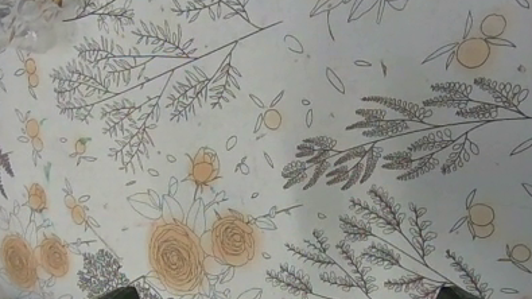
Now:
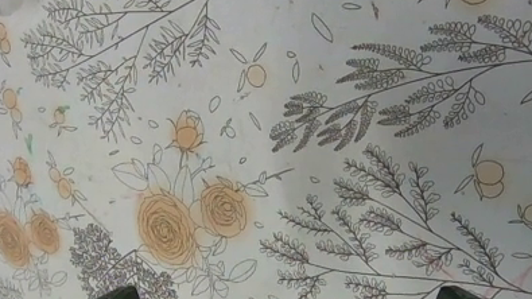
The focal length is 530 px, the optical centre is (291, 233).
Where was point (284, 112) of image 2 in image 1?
[297, 153]
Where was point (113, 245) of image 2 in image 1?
[122, 271]
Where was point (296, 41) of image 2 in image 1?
[311, 90]
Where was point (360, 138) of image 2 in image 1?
[365, 179]
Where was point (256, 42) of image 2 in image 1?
[274, 89]
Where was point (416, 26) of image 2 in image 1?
[420, 83]
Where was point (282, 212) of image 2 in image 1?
[289, 244]
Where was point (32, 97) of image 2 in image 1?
[55, 128]
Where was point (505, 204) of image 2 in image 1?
[495, 243]
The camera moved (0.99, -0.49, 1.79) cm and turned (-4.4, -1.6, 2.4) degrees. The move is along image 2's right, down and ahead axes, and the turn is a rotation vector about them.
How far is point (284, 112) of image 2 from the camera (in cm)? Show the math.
Match in image 1: (297, 153)
Lens distortion: small
Corrected for the turn = (297, 153) rotated by (4.4, 1.6, -2.4) degrees = (308, 110)
Shift in x = 308 - 284 = 24 px
Pixels from centre = 308 - 291 = 17 px
Depth = (focal length * move right - pixels from centre * move ahead) / shift = (530 * 0.99 - 17 * 1.79) / 24 = (524.7 - 30.43) / 24 = 494.27 / 24 = 20.6 cm
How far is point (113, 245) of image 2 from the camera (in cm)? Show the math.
Match in image 1: (122, 271)
Lens distortion: small
Corrected for the turn = (122, 271) rotated by (4.4, 1.6, -2.4) degrees = (140, 237)
Shift in x = 140 - 113 = 27 px
Pixels from centre = 140 - 291 = -151 px
Depth = (focal length * move right - pixels from centre * move ahead) / shift = (530 * 0.99 - (-151) * 1.79) / 27 = (524.7 - (-270.29)) / 27 = 794.99 / 27 = 29.4 cm
